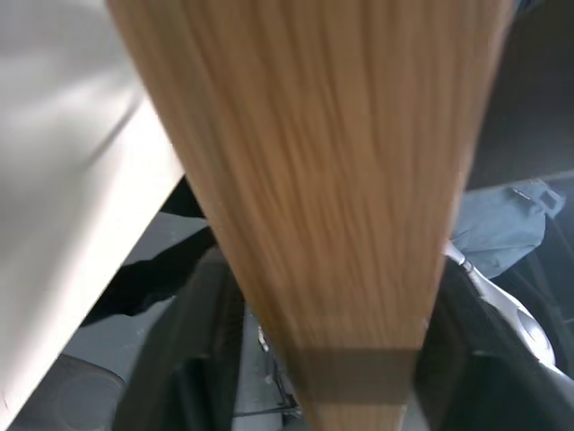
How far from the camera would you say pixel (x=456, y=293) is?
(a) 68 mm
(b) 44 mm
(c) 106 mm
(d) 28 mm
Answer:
(a)
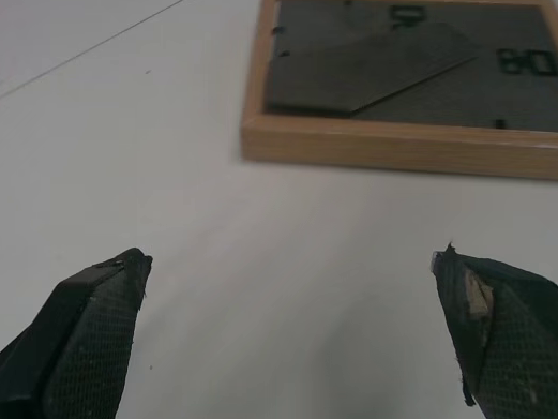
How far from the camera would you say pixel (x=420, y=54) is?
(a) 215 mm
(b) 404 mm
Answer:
(a)
